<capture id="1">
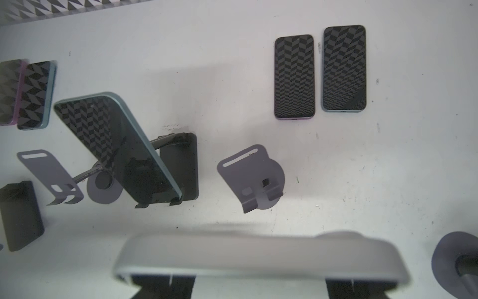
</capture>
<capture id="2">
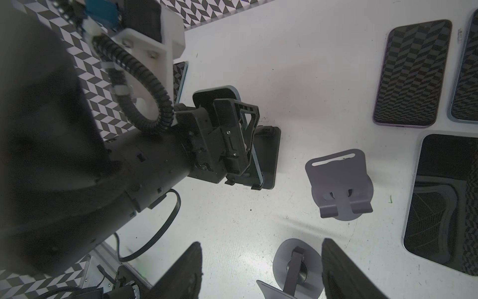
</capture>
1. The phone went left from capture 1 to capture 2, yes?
no
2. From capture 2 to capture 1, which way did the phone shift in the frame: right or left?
left
